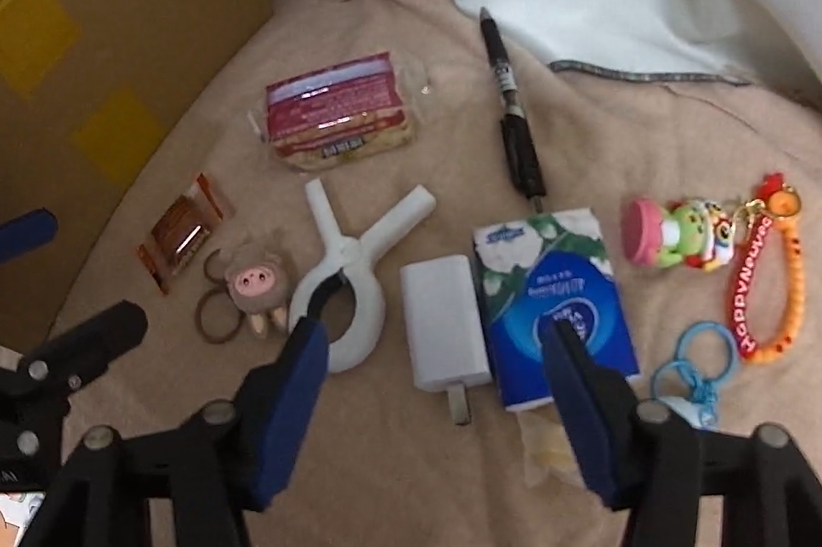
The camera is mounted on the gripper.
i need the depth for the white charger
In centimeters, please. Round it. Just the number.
15
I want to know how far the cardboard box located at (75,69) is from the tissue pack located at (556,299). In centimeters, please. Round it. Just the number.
27
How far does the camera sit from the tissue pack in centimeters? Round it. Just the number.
15
